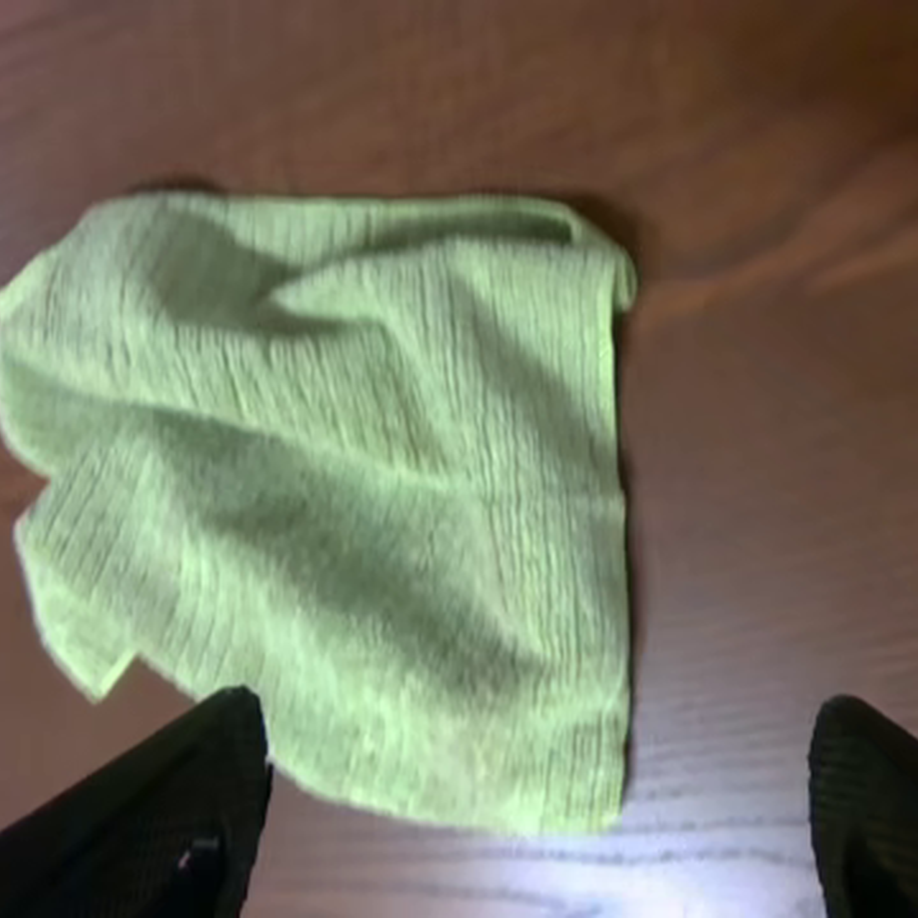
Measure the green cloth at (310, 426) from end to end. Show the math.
Real span ≈ 21.4 cm
Endpoints: (306, 786), (313, 200)
Span in pixels = √((313 - 306)² + (786 - 200)²) = 586 px
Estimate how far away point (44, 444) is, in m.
0.317
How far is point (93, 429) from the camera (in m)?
0.307
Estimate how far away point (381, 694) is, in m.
0.266
